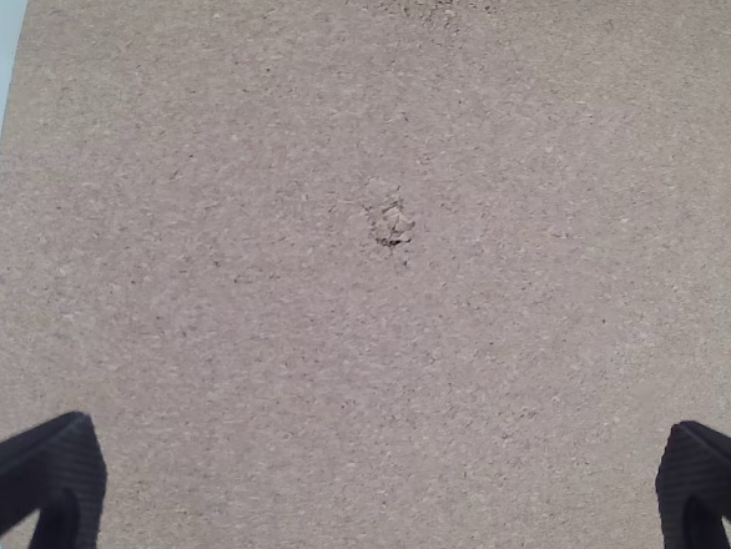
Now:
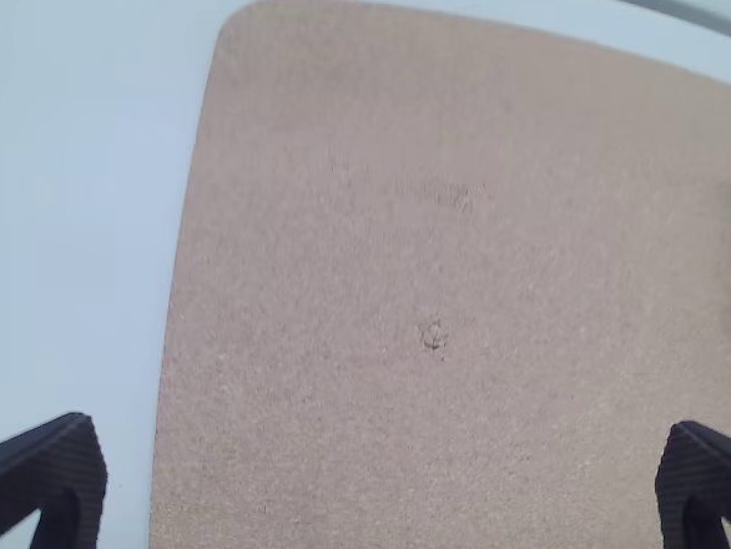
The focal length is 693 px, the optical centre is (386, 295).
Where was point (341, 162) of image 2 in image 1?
out of view
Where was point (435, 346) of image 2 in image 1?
[394, 242]
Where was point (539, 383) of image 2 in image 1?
[554, 302]
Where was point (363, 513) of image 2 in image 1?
[280, 502]
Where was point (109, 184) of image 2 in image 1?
out of view
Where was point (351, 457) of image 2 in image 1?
[259, 420]
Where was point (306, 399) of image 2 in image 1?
[189, 333]
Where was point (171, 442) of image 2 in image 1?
[11, 401]
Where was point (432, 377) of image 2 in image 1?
[386, 293]
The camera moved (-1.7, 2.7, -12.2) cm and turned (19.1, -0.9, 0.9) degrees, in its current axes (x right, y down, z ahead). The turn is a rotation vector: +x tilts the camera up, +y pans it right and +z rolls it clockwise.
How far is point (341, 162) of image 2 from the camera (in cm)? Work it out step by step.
Match in image 1: out of view, so can't triangulate
Estimated depth: about 33.1 cm
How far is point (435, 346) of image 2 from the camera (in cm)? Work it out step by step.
Match in image 1: (394, 242)
Lens distortion: small
Without the rotation = (394, 242) rotated by (-19.1, 0.9, -0.9) degrees = (406, 477)
Disparity in y = 477 - 346 = 131 px
Pixels from centre = 477 - 295 = 182 px
Depth = (focal length * move down - pixels from centre * move ahead) / disparity = (693 * 2.7 - 182 * (-12.2)) / 131 = (1871.1 - (-2220.4)) / 131 = 4091.5 / 131 = 31.2 cm
